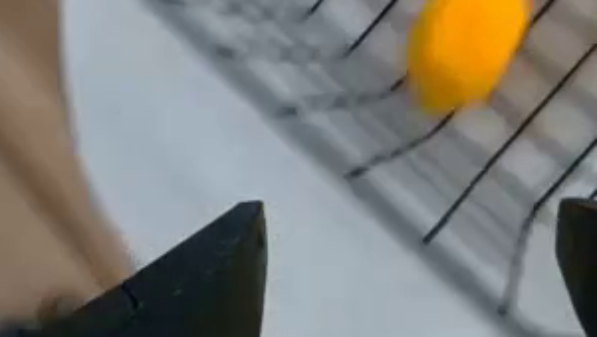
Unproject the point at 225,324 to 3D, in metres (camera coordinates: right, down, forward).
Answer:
(-0.009, 0.019, 0.082)

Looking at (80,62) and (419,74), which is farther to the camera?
(80,62)

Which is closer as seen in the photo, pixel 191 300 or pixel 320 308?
pixel 191 300

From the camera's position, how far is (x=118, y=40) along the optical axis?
346 mm

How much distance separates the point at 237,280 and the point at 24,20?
325 millimetres

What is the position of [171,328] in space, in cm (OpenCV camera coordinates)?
(-1.2, 1.6, 6.6)

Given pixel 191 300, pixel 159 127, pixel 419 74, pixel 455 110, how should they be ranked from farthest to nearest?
pixel 159 127 → pixel 455 110 → pixel 419 74 → pixel 191 300

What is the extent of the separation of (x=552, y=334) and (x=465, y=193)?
0.074 metres

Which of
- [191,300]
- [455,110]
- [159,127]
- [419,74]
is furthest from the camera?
[159,127]

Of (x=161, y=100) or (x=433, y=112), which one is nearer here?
(x=433, y=112)

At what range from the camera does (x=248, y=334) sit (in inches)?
3.68

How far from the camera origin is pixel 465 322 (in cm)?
29.8

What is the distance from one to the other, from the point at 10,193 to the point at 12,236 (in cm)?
2.3

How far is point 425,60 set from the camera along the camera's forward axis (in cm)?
26.0

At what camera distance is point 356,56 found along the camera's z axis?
1.026ft

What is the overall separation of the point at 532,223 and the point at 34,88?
269 millimetres

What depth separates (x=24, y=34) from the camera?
0.361 metres

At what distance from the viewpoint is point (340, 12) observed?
1.034 ft

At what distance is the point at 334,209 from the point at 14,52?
19.9 centimetres

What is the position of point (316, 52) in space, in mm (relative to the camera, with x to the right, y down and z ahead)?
(10, -58, 318)

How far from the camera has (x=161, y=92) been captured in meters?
0.339

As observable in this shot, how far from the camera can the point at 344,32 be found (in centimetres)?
31.5

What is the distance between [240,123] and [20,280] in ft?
0.481
